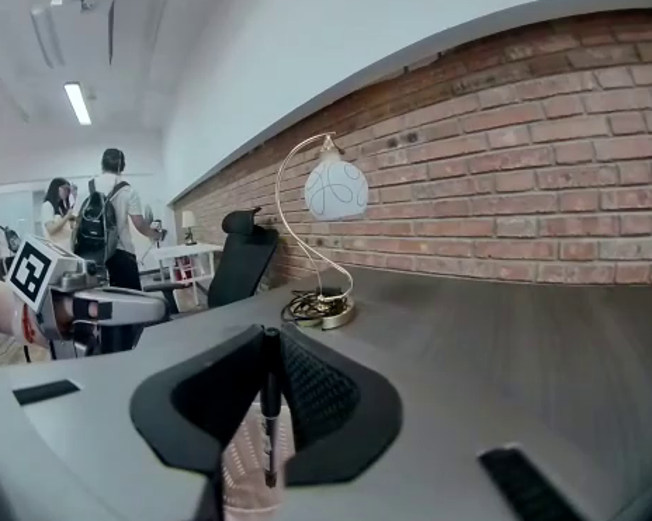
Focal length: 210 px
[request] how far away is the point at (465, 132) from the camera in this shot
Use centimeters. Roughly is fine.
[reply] About 52 cm
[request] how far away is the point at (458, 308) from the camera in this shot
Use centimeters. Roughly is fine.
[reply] About 47 cm
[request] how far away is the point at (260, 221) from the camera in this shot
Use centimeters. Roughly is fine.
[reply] About 132 cm
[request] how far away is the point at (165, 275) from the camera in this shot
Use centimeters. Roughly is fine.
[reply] About 198 cm
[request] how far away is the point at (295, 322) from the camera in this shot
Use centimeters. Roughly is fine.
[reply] About 47 cm
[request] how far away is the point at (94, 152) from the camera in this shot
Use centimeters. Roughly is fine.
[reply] About 219 cm
